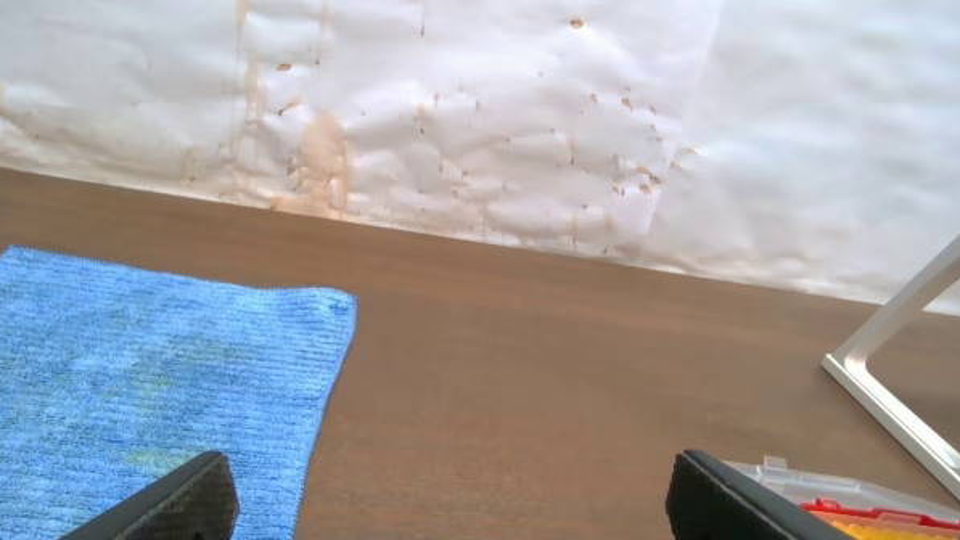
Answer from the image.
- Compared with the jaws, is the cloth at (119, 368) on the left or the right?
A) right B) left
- B
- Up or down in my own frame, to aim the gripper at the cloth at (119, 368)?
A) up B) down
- B
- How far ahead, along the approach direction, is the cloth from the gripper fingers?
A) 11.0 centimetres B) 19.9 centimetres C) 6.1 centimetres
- B
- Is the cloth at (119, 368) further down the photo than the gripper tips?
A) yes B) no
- B
